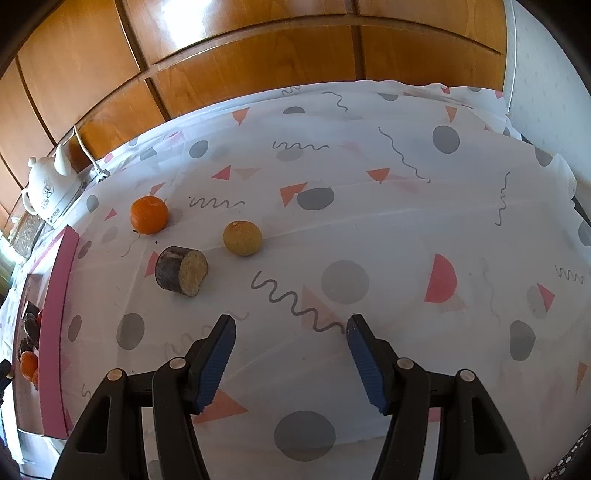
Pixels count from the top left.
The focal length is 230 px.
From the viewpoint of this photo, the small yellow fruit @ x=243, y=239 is 15.0 centimetres away.
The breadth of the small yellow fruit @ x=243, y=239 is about 2.7 centimetres.
